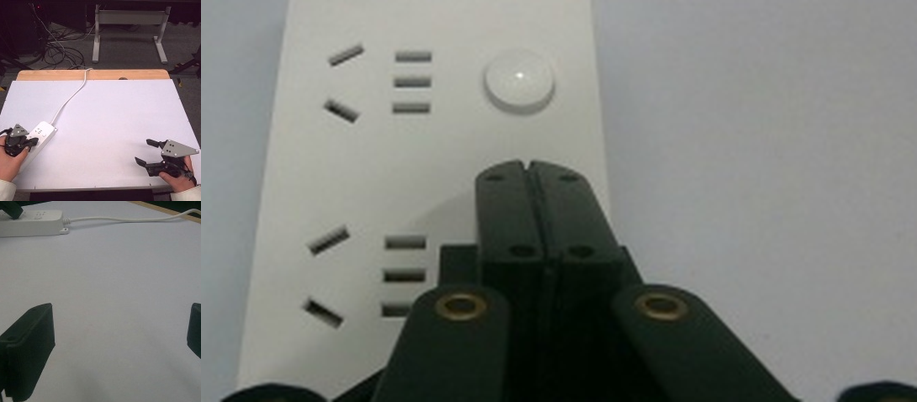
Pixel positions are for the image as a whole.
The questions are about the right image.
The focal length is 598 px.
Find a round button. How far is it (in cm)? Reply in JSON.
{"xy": [517, 83], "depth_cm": 12.6}
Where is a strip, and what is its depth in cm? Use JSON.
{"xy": [441, 121], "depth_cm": 12.5}
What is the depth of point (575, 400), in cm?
8.3
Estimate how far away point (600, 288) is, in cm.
7.9
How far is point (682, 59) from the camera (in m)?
0.17
